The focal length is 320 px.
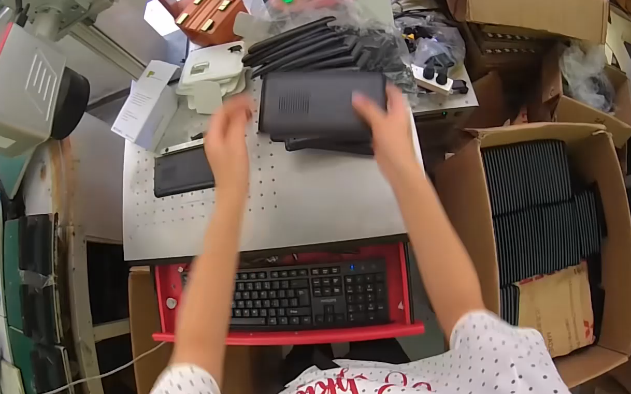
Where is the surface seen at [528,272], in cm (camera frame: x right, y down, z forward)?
(57.2, 19.1, 68.9)

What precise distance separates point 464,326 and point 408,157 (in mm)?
203

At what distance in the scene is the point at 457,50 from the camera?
0.846m

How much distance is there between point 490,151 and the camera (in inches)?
27.28

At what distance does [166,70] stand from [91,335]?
2.774 ft

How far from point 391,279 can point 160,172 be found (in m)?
0.526

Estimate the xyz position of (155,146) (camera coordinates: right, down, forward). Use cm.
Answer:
(-35.8, -11.9, 64.7)

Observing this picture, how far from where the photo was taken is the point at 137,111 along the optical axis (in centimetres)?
58.3

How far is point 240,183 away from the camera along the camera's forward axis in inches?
13.94

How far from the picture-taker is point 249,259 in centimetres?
63.2

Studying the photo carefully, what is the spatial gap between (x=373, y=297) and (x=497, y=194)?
1.334 feet

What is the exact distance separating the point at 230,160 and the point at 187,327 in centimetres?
20.2

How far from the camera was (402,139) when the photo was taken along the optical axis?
1.161 feet

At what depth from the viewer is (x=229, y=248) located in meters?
0.357

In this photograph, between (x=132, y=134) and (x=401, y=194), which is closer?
(x=401, y=194)

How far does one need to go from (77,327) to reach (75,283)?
144 millimetres

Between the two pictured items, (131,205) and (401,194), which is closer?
(401,194)

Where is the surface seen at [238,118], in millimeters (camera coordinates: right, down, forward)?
(-90, -93, 357)

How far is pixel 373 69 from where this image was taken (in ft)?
1.797

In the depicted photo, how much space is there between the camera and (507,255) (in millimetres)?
698
